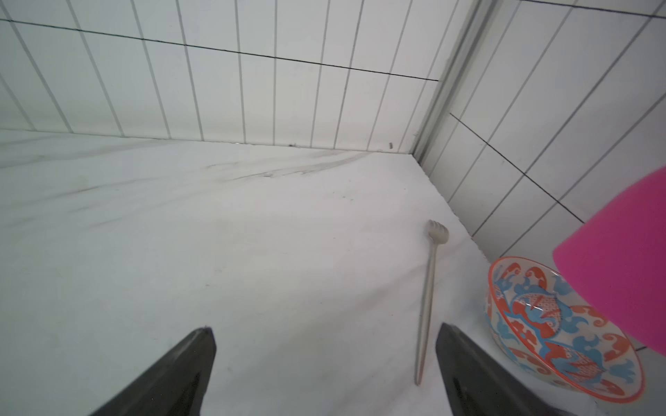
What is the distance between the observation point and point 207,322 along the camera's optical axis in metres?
0.210

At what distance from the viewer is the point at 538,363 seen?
19.0 centimetres

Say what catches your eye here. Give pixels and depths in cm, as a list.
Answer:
- patterned bowl (562, 335): 22.2 cm

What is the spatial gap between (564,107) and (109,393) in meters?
0.522

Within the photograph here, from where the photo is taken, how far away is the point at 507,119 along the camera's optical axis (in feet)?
1.160

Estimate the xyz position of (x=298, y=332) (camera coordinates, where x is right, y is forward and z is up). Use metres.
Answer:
(-0.026, 0.216, -0.108)

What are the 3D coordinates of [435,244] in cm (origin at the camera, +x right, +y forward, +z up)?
(15.1, 32.3, -4.7)

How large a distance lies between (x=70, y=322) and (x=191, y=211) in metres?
0.140

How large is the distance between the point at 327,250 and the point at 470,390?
219mm

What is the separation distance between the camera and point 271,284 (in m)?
0.246

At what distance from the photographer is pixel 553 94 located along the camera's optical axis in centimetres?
29.8

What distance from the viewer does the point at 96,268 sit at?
22.7 cm

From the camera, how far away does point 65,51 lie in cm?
33.5

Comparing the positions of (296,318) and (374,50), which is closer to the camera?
(296,318)

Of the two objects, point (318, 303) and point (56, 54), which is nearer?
point (318, 303)

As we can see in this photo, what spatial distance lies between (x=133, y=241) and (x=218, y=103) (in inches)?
10.22

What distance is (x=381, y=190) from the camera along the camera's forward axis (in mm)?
401

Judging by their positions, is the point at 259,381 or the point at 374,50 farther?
the point at 374,50
